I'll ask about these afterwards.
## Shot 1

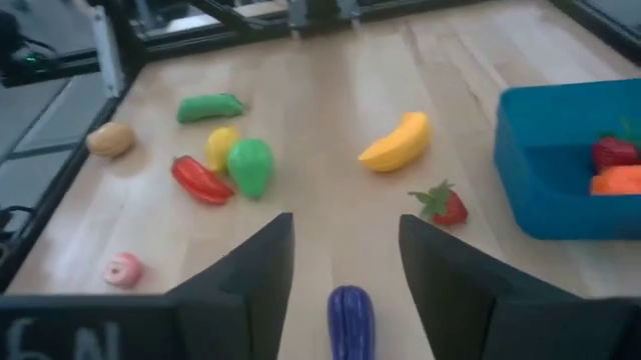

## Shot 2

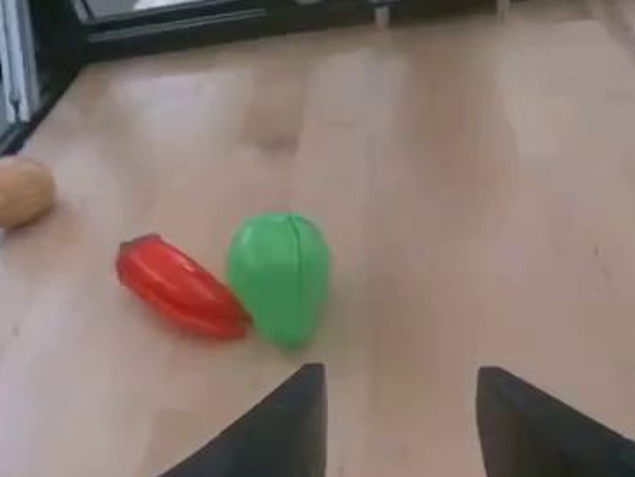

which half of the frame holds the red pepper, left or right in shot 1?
left
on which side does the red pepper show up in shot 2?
left
